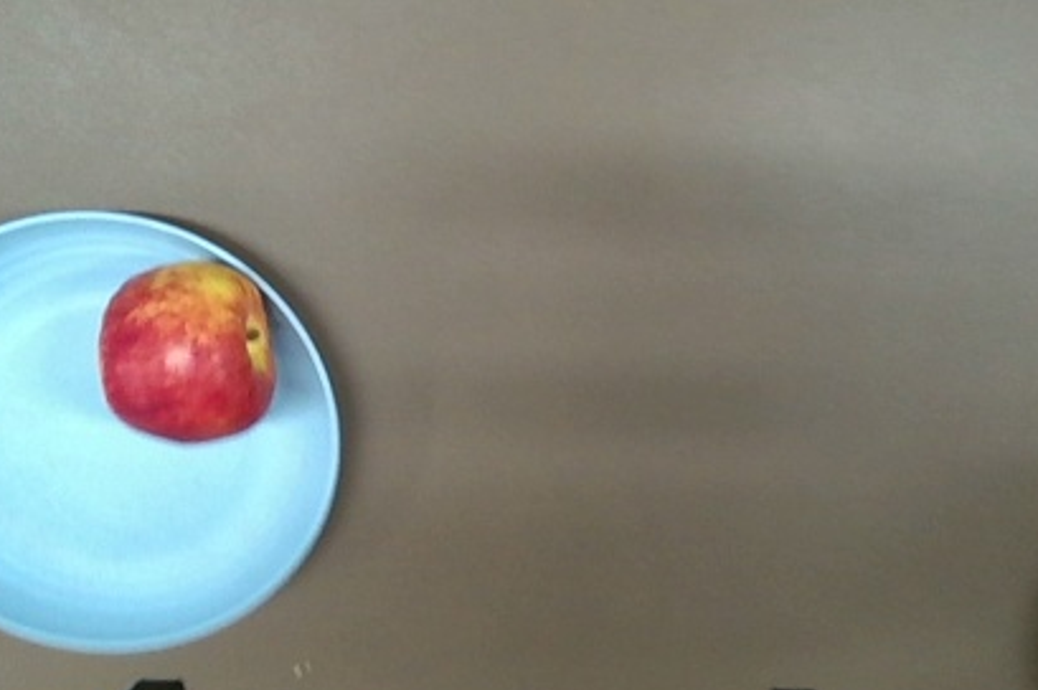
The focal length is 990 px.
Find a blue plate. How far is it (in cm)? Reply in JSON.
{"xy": [72, 528], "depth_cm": 44.9}
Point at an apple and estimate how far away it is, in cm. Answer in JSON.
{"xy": [186, 348], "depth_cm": 36.7}
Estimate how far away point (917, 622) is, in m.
0.541
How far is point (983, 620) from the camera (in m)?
0.547
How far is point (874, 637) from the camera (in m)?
0.539
